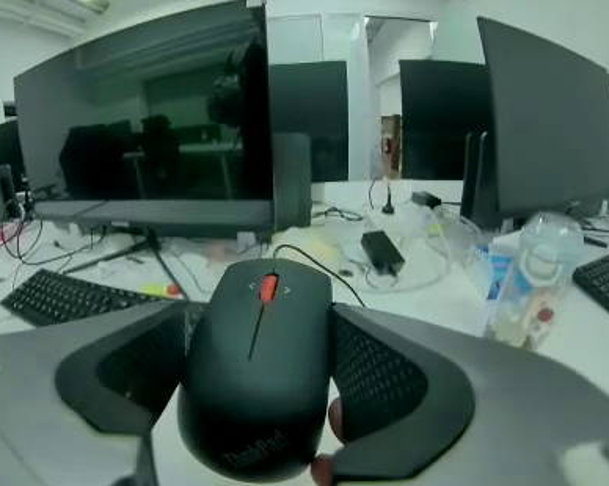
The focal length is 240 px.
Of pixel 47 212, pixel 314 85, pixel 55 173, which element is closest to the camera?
pixel 55 173

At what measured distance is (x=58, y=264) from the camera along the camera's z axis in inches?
15.54

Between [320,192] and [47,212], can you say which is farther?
[320,192]

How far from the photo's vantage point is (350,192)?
3.000ft

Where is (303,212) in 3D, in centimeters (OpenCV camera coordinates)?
(-0.1, -7.3, 57.4)

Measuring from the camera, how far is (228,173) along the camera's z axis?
1.128 ft

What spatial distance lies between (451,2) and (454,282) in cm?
292.9

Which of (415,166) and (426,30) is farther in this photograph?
(426,30)

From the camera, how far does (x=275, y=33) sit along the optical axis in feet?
6.472

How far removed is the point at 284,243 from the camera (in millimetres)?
480

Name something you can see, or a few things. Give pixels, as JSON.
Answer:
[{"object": "black computer mouse", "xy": [259, 366]}]

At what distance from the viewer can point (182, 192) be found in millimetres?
356

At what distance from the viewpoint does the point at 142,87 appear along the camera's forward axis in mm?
263

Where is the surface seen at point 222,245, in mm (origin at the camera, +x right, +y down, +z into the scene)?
(-200, 10, 559)

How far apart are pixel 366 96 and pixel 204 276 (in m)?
2.766

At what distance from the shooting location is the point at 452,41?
1.742 m

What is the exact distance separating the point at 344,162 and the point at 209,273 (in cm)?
49.7

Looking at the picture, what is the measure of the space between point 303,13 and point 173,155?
9.376 feet
